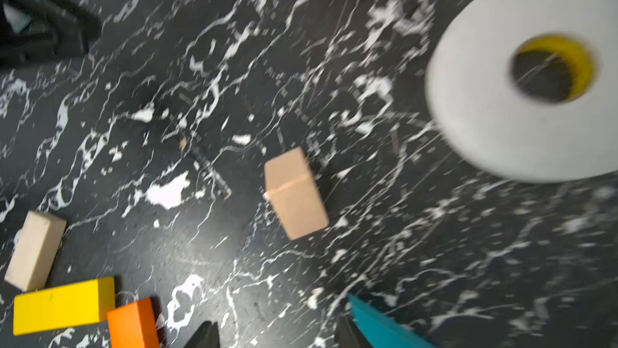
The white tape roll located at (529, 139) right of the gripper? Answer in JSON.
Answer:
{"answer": true}
